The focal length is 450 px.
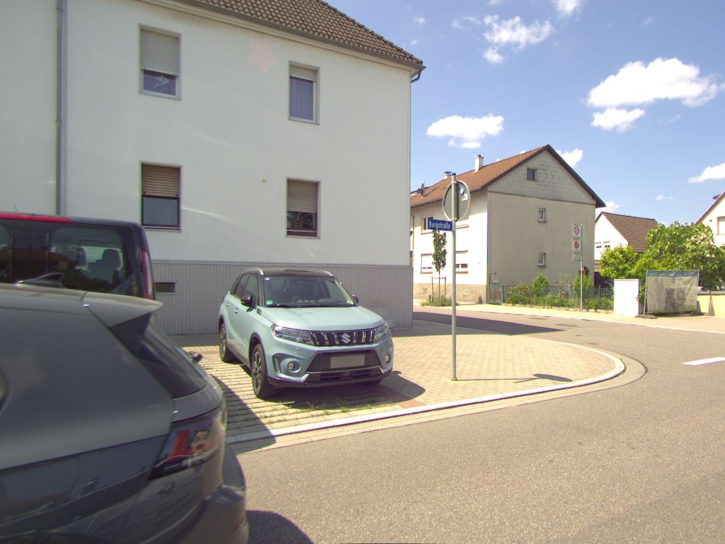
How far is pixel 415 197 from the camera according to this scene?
3657 centimetres

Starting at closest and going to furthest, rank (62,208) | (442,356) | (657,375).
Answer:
(657,375)
(442,356)
(62,208)

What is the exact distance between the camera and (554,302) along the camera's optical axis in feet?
76.9

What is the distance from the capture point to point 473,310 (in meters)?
21.3

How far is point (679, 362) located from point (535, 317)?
30.5 ft

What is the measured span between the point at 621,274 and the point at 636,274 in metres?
0.62

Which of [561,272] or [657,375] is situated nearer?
[657,375]

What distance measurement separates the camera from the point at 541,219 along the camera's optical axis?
30.2 meters

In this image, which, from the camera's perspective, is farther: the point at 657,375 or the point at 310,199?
the point at 310,199

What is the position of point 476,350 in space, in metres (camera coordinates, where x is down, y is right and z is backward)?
(1.60, 2.42, -9.31)

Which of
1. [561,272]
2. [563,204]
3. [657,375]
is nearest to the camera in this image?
[657,375]

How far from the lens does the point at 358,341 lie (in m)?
5.47

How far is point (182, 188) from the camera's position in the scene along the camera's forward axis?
11.0m

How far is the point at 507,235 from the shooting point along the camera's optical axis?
28.9 metres

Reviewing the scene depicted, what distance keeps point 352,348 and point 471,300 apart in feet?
80.7

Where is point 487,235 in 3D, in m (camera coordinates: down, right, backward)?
(-2.26, 8.02, -28.15)

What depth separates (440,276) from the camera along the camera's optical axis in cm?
3237

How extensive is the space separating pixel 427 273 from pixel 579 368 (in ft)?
87.2

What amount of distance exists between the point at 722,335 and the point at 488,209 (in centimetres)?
1718

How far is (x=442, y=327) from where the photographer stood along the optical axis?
13.5 metres

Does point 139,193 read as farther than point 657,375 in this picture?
Yes

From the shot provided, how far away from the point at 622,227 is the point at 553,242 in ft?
61.0

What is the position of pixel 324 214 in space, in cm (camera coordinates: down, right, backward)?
(-154, -105, -1260)
